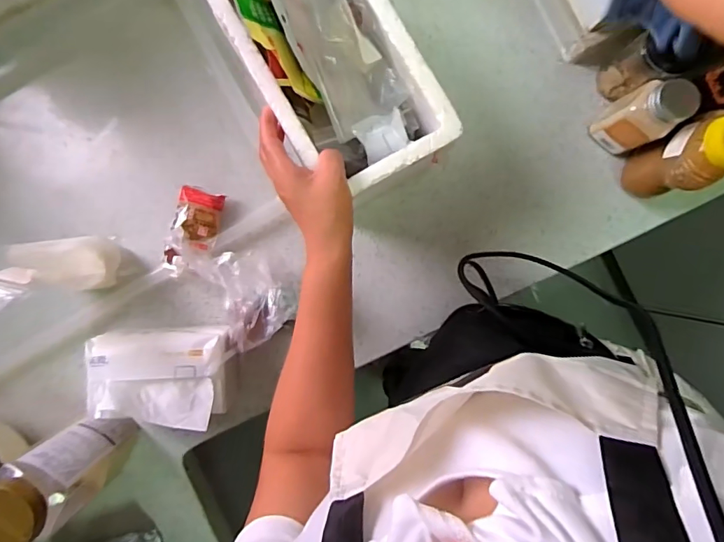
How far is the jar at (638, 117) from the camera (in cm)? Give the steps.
Edges: (597, 144), (696, 86)
Physical span ≈ 12.8 cm
Span in the image = √((696 − 597)² + (144 − 86)²) = 115 px
Focal length ≈ 470 px
Depth = focal length × physical span ÷ span in the image = 470 × 12.8 ÷ 115 = 52.3 cm
